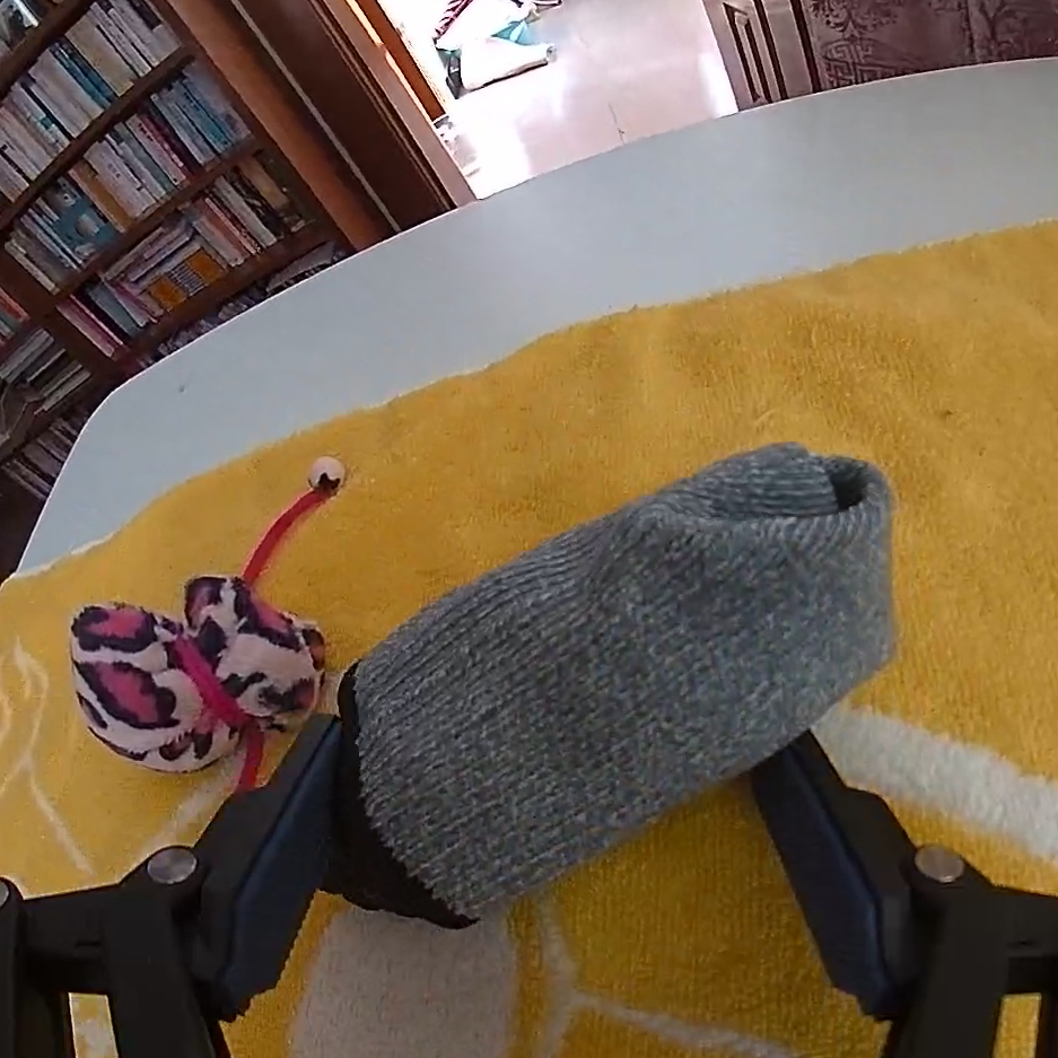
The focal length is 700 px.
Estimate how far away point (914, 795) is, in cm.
10.5
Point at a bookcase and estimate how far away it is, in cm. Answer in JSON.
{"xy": [130, 183], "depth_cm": 113.6}
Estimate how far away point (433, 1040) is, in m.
0.11
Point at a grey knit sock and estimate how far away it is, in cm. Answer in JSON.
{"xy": [652, 652], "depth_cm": 9.6}
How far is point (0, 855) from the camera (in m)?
0.20
